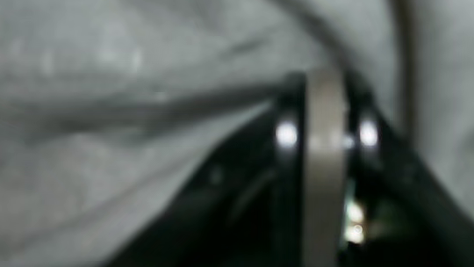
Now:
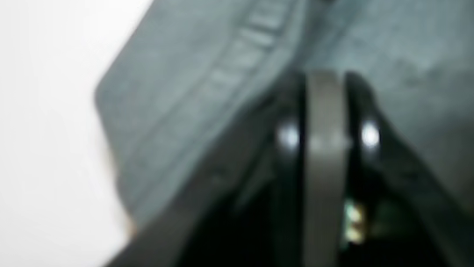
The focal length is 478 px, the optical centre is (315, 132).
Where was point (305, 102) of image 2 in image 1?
on the gripper
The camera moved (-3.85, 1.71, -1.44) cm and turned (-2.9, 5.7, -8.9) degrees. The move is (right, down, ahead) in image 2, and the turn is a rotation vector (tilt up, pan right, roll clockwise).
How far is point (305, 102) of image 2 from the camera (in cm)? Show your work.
Match in image 1: it moves with the camera, so can't triangulate
Depth ≈ 10.2 cm
